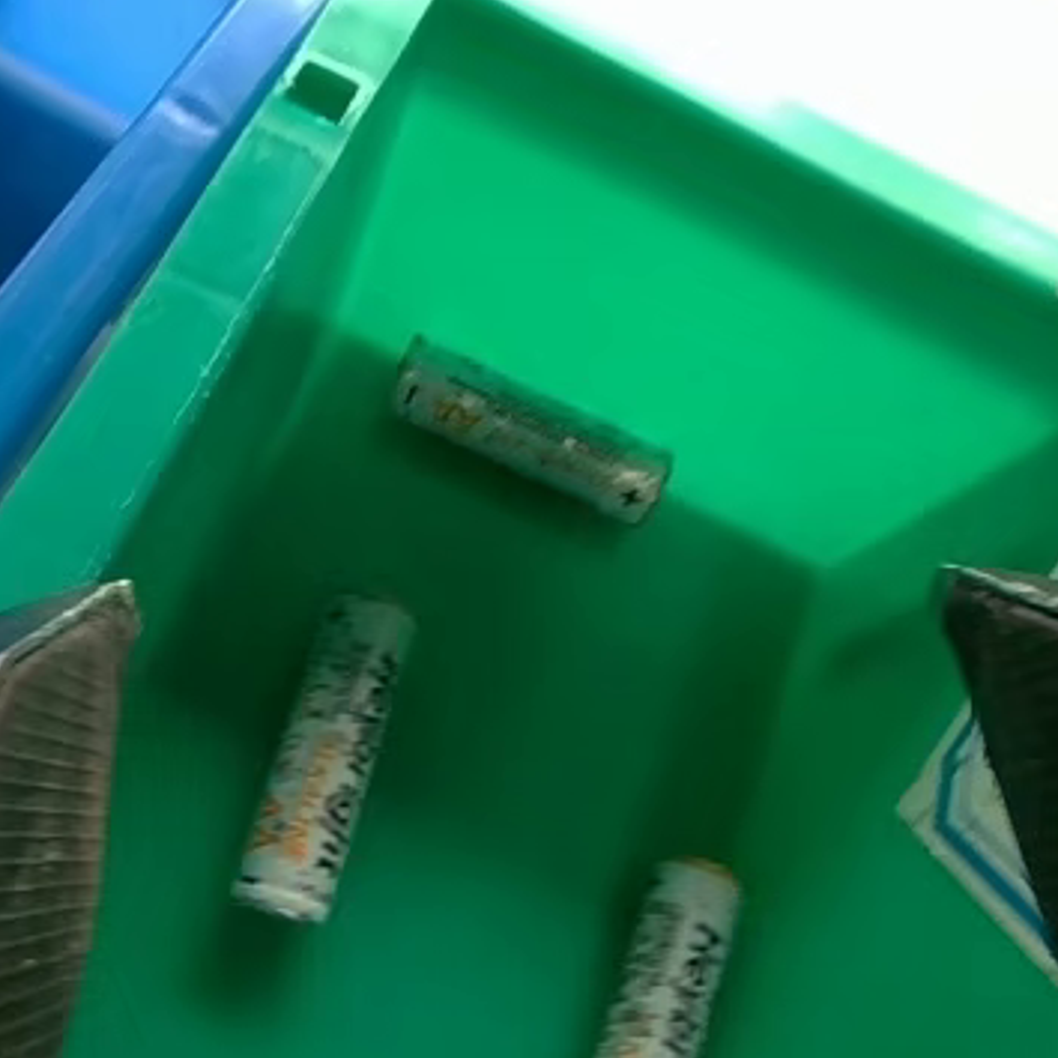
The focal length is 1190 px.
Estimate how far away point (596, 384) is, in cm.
21.6
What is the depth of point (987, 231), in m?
0.162
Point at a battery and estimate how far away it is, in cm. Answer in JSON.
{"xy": [327, 751], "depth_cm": 18.4}
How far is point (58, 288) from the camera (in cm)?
13.4
